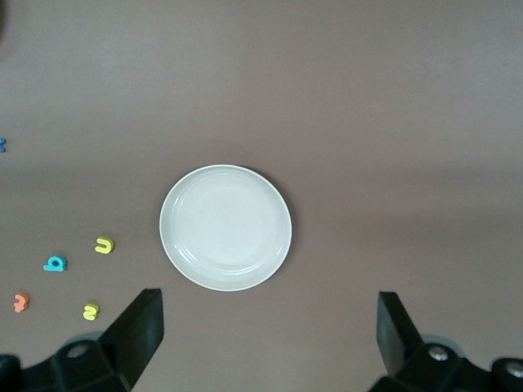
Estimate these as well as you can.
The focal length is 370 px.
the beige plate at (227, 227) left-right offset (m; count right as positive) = -0.09
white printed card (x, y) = Not in the image
